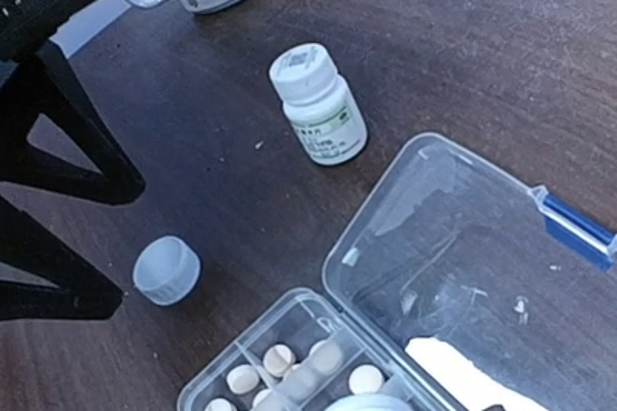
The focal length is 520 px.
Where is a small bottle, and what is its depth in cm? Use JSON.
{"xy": [320, 108], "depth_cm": 20.5}
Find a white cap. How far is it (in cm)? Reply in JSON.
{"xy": [166, 268], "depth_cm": 21.4}
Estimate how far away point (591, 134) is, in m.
0.20
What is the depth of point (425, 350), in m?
0.17
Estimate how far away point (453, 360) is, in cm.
16.7
